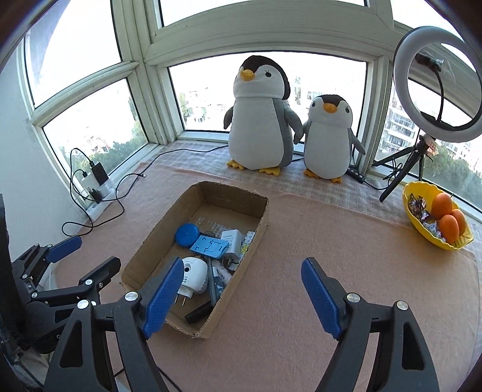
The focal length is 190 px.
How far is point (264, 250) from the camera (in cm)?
33.2
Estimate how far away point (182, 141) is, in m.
0.684
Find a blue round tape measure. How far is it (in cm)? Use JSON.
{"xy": [188, 233], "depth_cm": 35.0}
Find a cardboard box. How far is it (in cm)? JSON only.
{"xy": [214, 207], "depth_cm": 40.9}
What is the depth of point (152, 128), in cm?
63.2
